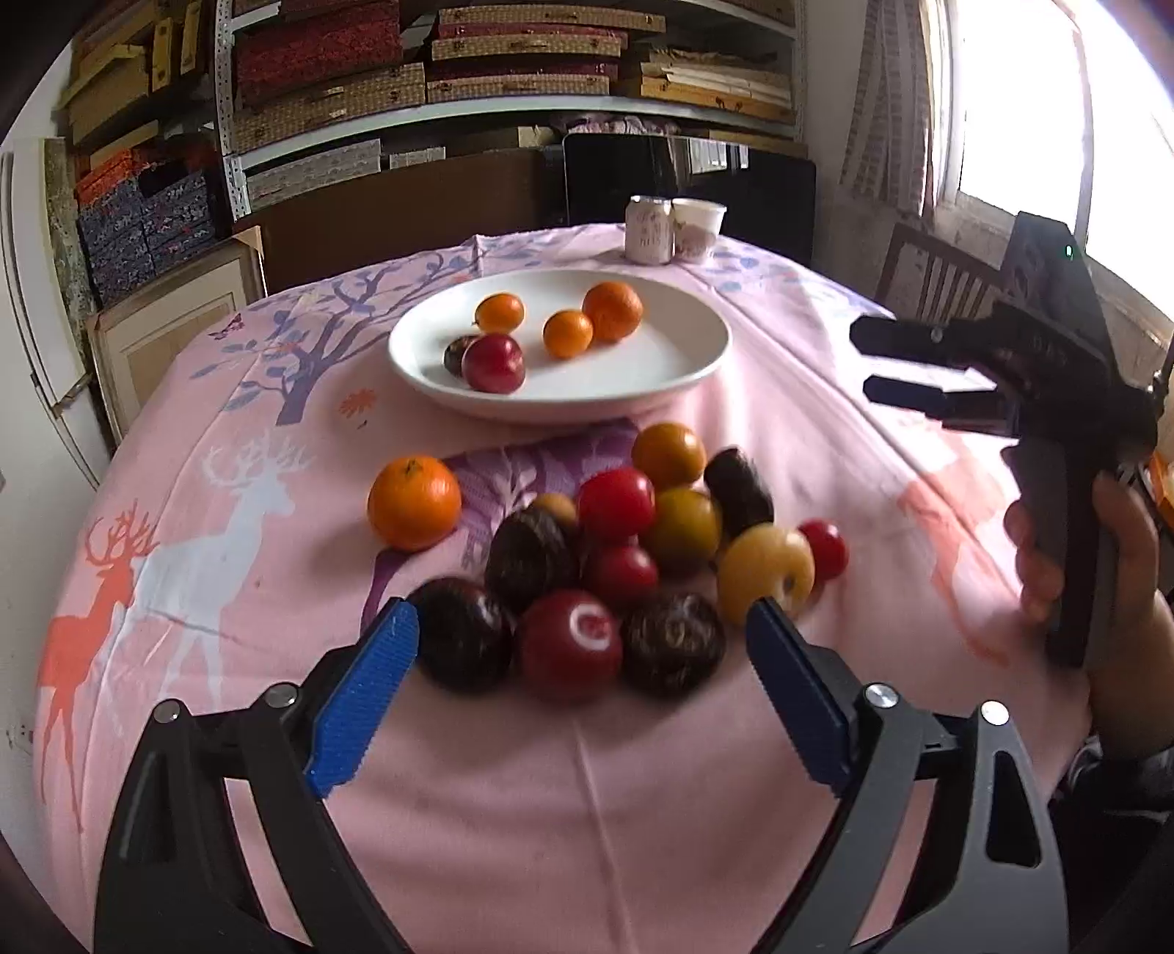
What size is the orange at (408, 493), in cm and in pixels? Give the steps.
Real size ≈ 4.4 cm
Edges: (392, 460), (435, 545)
Size in pixels = sqrt((435 - 392)^2 + (545 - 460)^2) = 95 px
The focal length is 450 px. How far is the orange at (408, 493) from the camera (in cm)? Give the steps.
Distance from the camera = focal length * real size / size in pixels = 450 * 4.4 / 95 = 20.8 cm
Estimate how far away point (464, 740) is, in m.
0.142
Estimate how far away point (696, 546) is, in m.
0.181
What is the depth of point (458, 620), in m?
0.149
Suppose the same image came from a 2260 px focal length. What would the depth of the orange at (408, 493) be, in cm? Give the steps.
Distance from the camera = focal length * real size / size in pixels = 2260 * 4.4 / 95 = 104.7 cm
